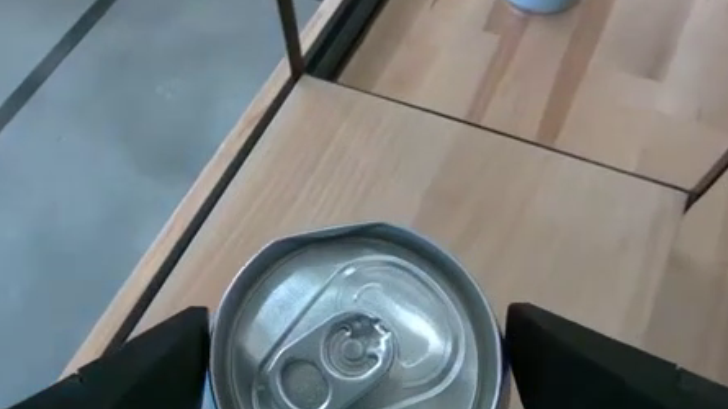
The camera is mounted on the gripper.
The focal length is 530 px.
range to the spot at pixel <656, 380> ... 0.073 m.
the spot at pixel <486, 69> vs the spot at pixel <723, 283> farther ... The spot at pixel <486, 69>.
the spot at pixel <38, 18> camera range ... 1.738 m.
estimated depth of the spot at pixel <282, 265> ... 0.111 m.
